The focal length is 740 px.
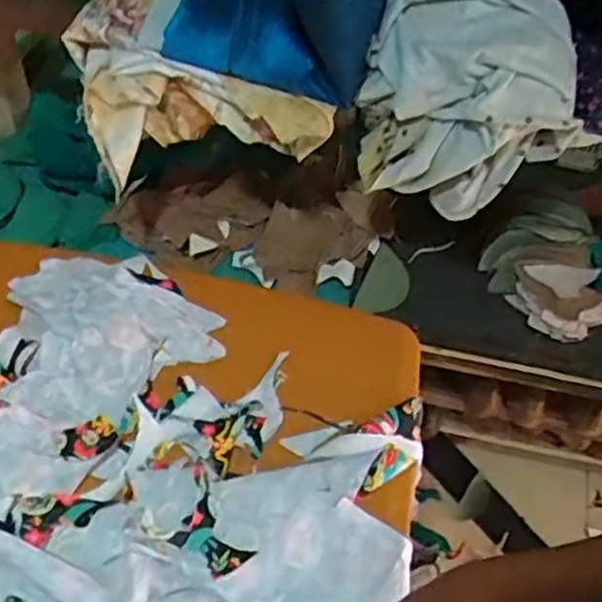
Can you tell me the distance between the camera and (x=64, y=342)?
658 millimetres

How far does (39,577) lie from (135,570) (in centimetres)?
6.6

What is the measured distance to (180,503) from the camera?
57.7cm

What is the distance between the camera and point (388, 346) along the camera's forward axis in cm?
72.2

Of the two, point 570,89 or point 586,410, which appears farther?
point 586,410

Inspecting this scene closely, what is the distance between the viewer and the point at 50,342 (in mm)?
656

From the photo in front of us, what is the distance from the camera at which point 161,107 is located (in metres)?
0.680

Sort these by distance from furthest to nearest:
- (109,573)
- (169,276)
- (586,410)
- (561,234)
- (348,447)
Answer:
(586,410), (561,234), (169,276), (348,447), (109,573)

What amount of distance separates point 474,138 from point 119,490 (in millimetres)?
414

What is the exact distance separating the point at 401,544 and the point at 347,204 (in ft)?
1.375

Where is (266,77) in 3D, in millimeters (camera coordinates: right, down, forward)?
(-30, -196, 640)

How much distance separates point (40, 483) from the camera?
22.73 inches

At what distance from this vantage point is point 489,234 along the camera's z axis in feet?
2.843

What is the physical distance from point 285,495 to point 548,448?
75.3 cm

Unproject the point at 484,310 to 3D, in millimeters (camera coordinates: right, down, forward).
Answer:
(209, 10, 839)

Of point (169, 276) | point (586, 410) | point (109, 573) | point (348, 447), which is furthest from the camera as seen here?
point (586, 410)

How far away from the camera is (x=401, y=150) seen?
0.669 metres

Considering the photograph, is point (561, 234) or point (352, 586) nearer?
point (352, 586)

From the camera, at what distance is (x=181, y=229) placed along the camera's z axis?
86.5 centimetres

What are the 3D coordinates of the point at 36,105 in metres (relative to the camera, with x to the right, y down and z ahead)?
(-0.352, -0.260, 0.974)

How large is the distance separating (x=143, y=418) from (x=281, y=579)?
0.174m

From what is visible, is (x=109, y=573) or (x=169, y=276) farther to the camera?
(x=169, y=276)

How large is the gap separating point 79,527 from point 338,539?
0.196 m
